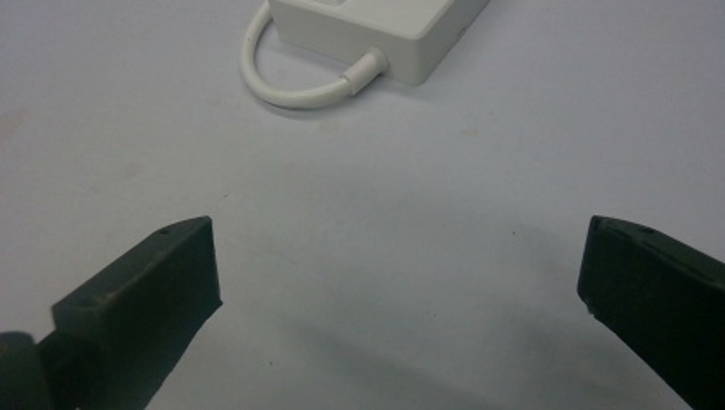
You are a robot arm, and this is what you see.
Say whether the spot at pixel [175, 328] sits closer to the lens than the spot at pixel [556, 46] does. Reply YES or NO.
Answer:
YES
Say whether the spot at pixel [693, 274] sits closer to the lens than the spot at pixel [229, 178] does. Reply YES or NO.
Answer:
YES
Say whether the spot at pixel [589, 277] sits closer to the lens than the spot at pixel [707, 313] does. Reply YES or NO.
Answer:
NO
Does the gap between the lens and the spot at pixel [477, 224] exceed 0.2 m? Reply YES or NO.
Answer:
NO
